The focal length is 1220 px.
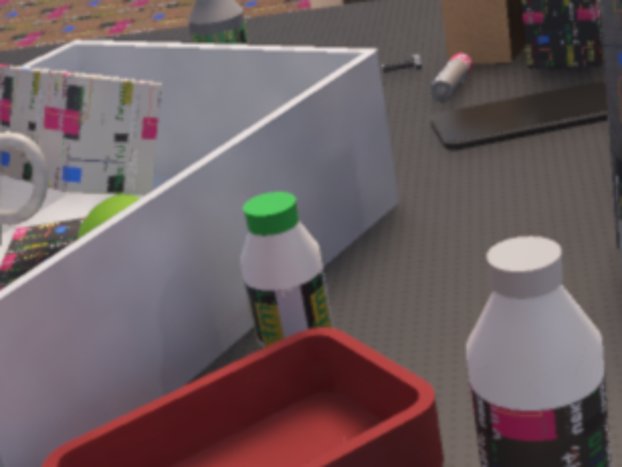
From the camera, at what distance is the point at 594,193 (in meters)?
0.882

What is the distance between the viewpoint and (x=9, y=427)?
62.3 cm

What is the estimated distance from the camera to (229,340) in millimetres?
768

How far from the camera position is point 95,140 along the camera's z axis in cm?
81.4

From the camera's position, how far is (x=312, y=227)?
2.727 feet

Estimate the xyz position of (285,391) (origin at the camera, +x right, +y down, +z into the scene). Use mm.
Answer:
(-14, 89, 687)

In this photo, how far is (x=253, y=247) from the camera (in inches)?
27.24

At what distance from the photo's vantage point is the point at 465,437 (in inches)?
25.28

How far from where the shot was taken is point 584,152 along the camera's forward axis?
95.0 centimetres

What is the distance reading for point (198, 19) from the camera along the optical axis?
1.191m
